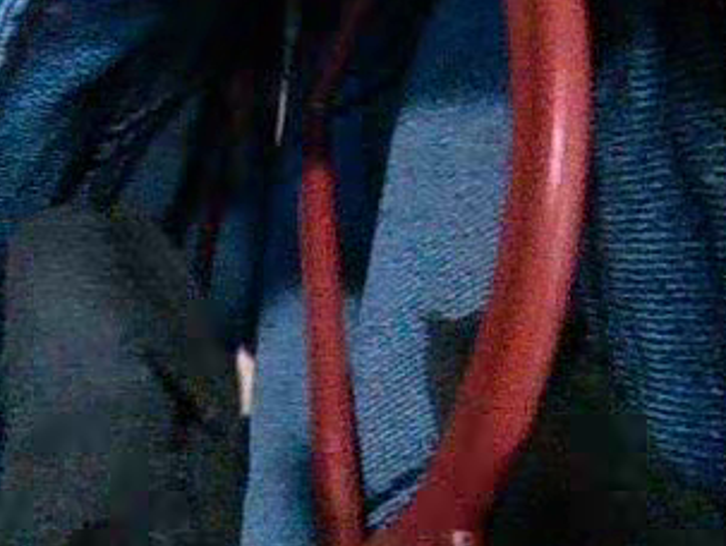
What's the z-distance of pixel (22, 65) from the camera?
Maybe 9.9cm.
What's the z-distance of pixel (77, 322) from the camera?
Maybe 7.4cm.
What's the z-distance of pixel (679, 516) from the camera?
Maybe 6.6cm.
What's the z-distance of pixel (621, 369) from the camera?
Maybe 8.7cm.
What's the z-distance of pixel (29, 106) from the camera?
Maybe 10.3cm.
